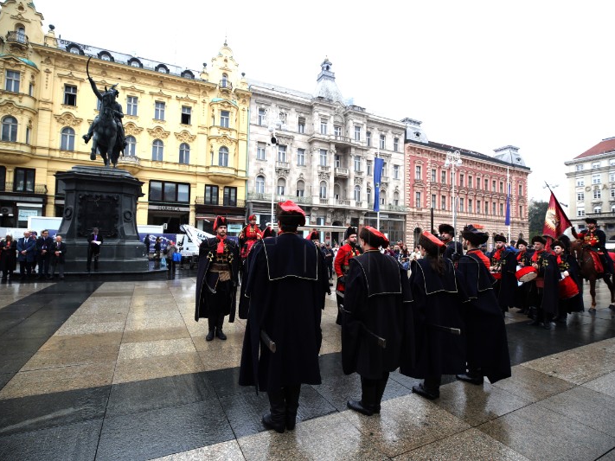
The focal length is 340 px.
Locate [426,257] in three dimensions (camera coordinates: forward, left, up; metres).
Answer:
(3.81, -1.34, -0.30)

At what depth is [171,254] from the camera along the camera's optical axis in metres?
14.7

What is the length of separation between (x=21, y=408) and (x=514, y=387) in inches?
203

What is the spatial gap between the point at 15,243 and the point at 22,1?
95.8 feet

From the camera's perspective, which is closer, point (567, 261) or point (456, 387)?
point (456, 387)

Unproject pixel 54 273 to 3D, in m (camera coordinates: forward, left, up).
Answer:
(11.89, 9.09, -1.55)

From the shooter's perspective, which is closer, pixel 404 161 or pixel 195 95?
pixel 195 95

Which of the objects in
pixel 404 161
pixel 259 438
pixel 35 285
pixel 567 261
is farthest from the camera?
pixel 404 161

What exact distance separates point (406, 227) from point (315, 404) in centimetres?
4455

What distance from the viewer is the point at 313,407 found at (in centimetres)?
333

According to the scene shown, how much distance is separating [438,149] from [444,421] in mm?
51663

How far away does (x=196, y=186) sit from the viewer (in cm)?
3378

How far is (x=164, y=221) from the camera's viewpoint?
3263 centimetres

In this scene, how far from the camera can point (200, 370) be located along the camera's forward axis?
4.12 metres

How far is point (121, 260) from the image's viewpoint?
40.1ft

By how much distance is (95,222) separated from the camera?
40.1 ft

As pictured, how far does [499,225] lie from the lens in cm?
5558

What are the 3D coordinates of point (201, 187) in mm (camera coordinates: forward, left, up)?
(33909, 10842, 4418)

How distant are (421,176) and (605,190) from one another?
1965 inches

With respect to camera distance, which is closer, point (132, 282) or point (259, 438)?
point (259, 438)

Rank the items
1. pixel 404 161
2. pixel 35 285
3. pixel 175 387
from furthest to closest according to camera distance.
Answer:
pixel 404 161, pixel 35 285, pixel 175 387

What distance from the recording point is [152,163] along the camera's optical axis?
3211cm

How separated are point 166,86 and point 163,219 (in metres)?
13.2
